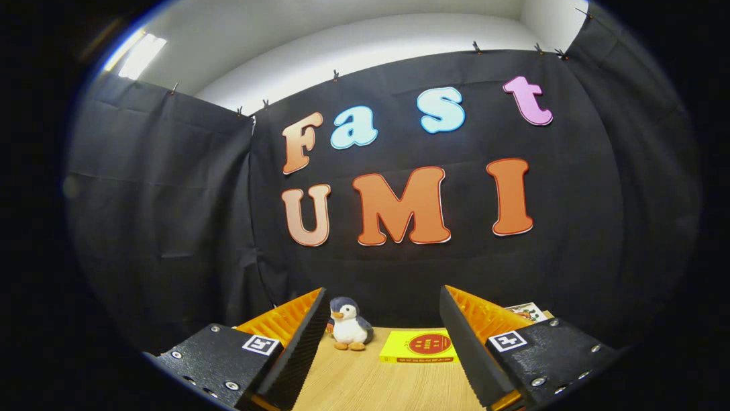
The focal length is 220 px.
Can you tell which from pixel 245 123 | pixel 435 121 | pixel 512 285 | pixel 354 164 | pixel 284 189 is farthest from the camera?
pixel 245 123

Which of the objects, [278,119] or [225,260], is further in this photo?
[278,119]

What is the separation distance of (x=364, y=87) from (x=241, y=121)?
90.8 centimetres

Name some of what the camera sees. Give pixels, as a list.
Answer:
- wooden table [376, 393]

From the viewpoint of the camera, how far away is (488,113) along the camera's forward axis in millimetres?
634

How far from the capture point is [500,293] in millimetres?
602

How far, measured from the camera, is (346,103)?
0.922 m

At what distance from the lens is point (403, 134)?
0.785 metres

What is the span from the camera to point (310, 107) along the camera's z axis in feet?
3.399

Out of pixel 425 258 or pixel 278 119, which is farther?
pixel 278 119

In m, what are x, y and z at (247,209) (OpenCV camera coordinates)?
(-0.692, 0.029, 1.169)

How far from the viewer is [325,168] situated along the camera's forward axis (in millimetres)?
952

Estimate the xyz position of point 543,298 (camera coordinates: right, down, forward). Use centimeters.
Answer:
(62.3, 39.3, 52.0)

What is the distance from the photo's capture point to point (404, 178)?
0.778m

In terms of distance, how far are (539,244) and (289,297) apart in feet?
3.950

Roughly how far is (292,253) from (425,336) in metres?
0.762

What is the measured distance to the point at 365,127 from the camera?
2.842ft

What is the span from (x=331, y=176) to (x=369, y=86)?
20.13 inches
